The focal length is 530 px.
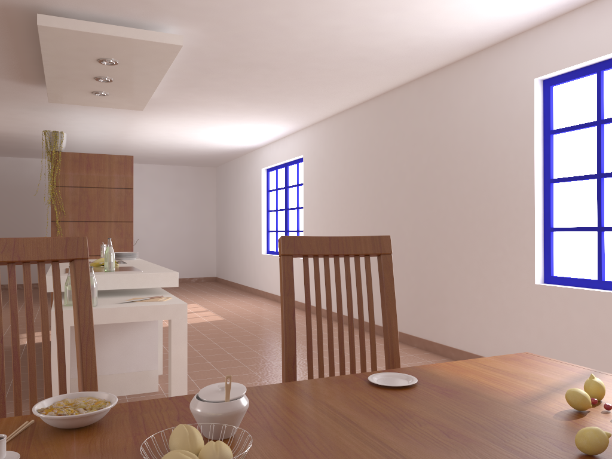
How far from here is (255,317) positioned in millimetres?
6711

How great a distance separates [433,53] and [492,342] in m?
2.31

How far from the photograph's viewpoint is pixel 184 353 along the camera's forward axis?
3.17m

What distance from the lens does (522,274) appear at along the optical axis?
3797 mm

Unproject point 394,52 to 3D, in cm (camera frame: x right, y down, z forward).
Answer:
(70, -140, 420)

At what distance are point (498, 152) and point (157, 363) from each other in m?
2.90

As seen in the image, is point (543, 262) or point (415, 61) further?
point (415, 61)

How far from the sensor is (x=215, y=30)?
12.3 feet

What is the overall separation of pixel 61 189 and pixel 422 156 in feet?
13.3

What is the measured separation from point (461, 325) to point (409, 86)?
2.28 metres

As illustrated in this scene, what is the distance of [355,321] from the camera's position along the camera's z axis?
5.97 metres

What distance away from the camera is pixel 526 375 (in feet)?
4.02

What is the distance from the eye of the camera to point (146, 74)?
14.2 ft

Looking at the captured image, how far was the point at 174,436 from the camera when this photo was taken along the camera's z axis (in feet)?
2.49

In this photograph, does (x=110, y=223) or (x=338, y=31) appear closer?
(x=338, y=31)

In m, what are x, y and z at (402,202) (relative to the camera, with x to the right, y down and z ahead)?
(0.94, -0.26, 5.15)

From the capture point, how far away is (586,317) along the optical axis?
3.32m

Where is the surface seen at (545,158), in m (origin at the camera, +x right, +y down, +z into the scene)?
(1.68, -0.50, 3.72)

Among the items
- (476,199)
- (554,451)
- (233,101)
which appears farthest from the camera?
(233,101)

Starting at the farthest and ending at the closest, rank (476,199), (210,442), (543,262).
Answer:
(476,199), (543,262), (210,442)

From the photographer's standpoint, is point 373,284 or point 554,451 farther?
point 373,284

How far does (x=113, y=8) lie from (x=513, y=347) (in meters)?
3.59

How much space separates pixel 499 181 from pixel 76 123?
17.8 ft
